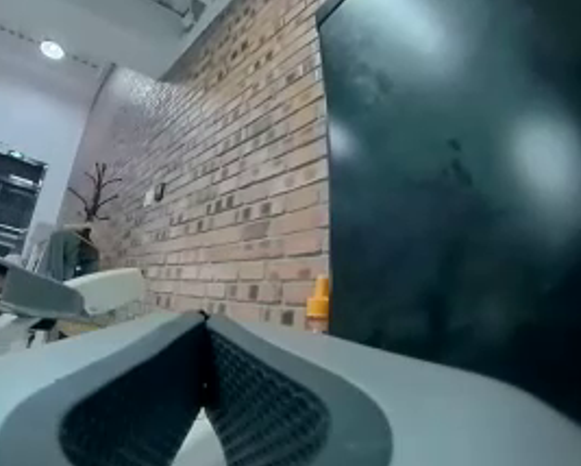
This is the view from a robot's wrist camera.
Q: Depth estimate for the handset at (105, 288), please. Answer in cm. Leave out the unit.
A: 28.7
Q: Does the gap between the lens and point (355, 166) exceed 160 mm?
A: yes
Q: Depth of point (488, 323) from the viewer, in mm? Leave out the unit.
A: 183
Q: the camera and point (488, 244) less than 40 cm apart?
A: yes
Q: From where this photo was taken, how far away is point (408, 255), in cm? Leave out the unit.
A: 23.1
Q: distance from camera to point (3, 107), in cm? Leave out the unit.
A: 321.7
